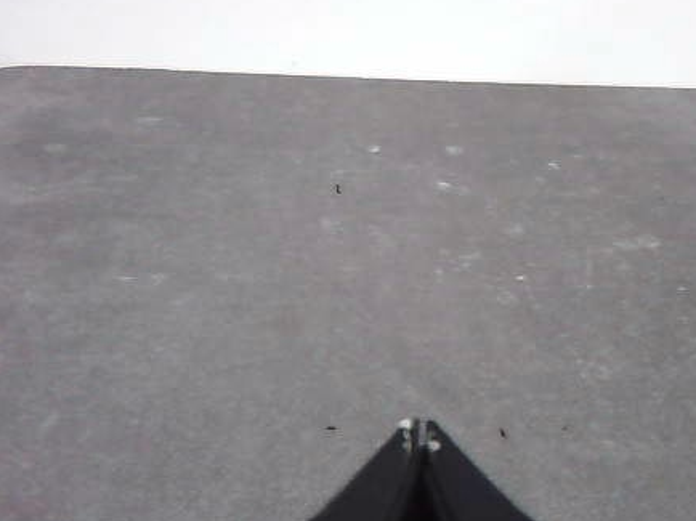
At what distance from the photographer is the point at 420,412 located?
317 mm

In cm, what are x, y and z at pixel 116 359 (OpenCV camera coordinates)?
(-10.8, 4.7, 35.2)

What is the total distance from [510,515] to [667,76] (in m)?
0.764

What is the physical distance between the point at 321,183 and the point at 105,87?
0.290m

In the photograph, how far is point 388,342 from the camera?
36.4 cm

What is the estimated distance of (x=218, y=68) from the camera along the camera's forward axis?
75.9 cm

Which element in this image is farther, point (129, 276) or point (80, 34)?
point (80, 34)

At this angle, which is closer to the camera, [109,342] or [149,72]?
[109,342]

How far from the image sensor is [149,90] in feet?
2.314

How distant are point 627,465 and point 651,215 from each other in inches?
10.11

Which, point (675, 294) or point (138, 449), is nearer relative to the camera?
point (138, 449)

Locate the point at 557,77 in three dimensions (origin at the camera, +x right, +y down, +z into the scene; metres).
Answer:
(0.218, -0.191, 0.755)

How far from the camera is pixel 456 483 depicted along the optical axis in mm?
102

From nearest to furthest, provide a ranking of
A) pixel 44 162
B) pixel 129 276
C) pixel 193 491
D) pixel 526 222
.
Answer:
pixel 193 491 < pixel 129 276 < pixel 526 222 < pixel 44 162

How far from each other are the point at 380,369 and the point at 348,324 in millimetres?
41

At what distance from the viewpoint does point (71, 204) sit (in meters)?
0.495

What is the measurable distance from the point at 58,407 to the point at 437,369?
16.7 centimetres

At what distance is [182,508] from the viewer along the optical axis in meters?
0.273

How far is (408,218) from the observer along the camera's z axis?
0.487 metres

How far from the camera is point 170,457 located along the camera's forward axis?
296mm

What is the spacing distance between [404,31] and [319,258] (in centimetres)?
38.3

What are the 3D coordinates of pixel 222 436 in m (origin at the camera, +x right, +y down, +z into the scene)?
(-0.052, 0.074, 0.306)

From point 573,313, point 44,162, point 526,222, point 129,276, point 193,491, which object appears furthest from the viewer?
point 44,162
